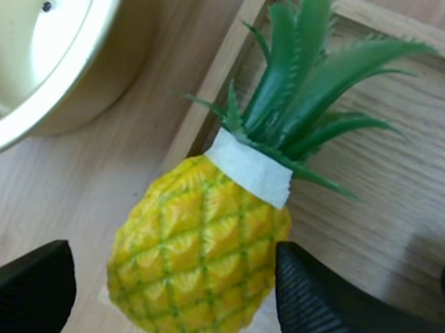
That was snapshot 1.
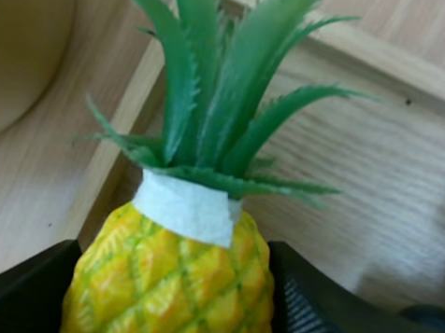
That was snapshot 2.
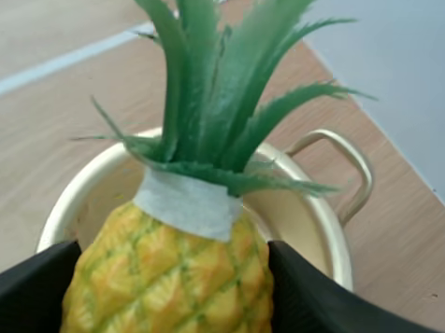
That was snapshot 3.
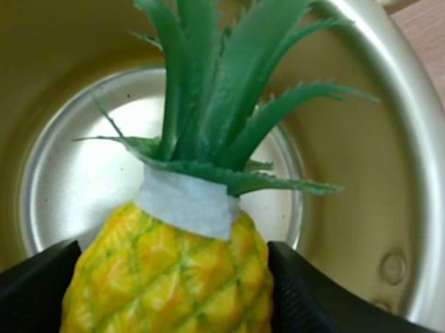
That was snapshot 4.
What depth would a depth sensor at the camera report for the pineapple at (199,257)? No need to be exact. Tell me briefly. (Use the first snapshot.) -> Estimated at 102 mm.
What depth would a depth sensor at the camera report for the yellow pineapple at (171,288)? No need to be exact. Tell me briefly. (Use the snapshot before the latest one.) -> Looks like 80 mm.
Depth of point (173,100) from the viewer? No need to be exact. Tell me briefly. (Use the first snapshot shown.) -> It's about 178 mm away.
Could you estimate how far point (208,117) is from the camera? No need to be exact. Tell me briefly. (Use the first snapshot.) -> I'd estimate 152 mm.
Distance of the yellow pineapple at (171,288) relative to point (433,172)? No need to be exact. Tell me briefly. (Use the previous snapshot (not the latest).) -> Somewhere around 280 mm.
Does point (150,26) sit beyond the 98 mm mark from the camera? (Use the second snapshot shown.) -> yep
